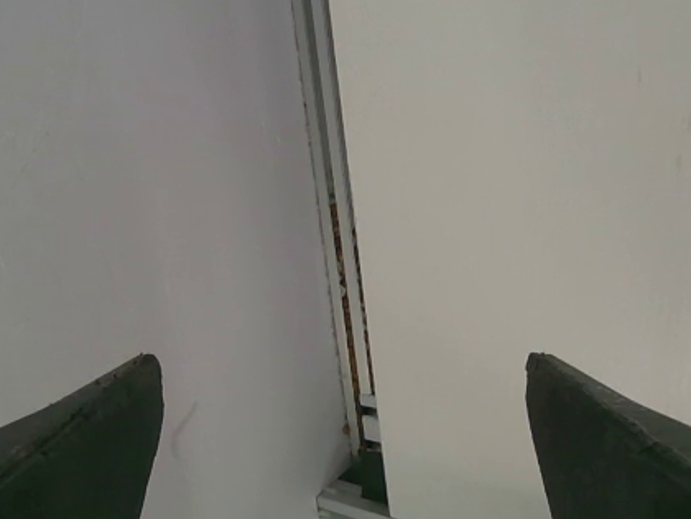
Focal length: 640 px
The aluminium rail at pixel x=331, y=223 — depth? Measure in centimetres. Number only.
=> 49.4
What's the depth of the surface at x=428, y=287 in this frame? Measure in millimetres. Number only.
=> 414
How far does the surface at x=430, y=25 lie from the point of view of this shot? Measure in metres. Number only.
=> 0.371
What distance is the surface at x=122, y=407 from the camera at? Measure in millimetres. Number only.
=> 121
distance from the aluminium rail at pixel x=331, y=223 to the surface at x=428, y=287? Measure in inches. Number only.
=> 4.4
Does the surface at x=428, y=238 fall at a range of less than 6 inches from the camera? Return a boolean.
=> False
